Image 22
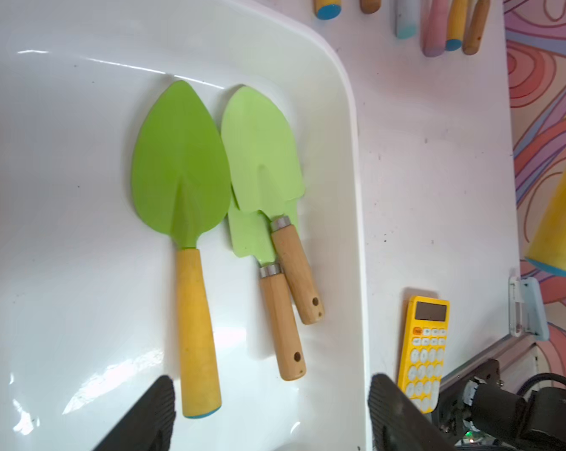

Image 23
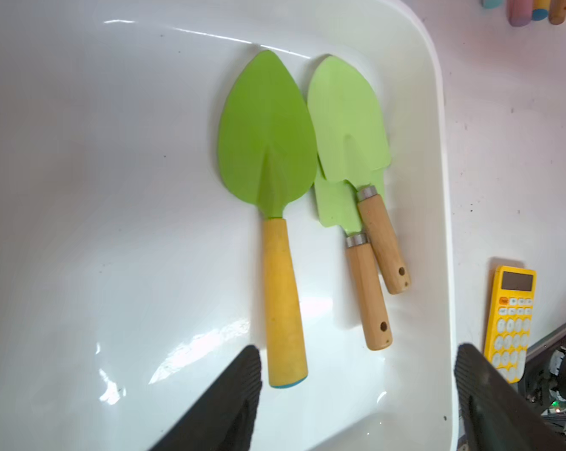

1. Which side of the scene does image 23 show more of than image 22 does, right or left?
left
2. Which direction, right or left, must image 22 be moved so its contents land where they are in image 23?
right
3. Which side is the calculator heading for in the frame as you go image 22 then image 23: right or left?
right
